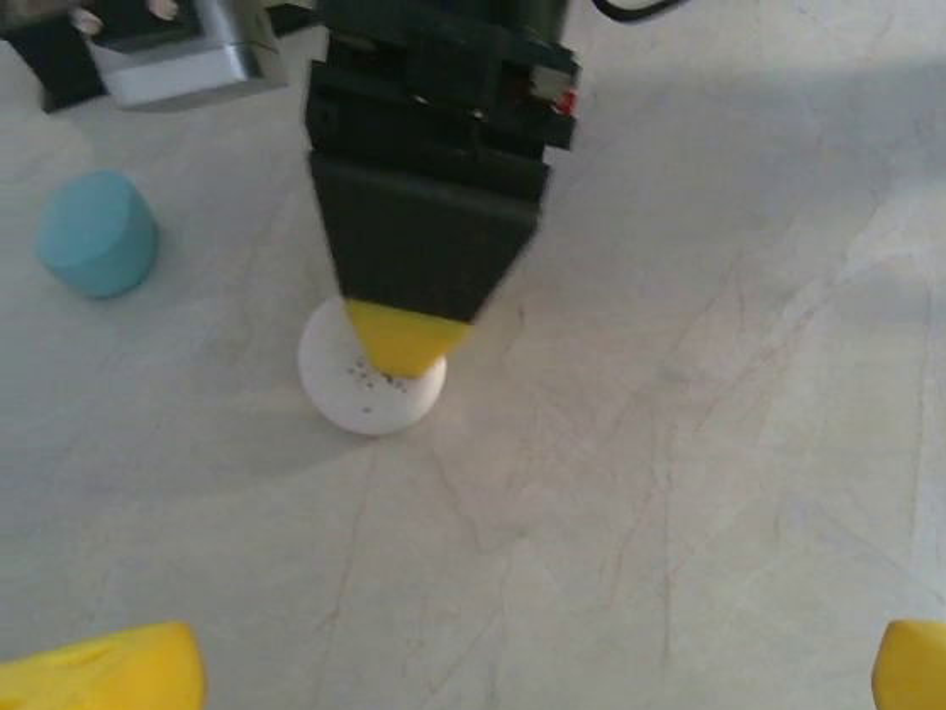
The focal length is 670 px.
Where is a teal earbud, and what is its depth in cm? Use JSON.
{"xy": [99, 232], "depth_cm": 27.3}
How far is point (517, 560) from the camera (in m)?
0.206
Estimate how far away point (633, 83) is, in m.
0.325
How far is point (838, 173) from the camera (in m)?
0.278
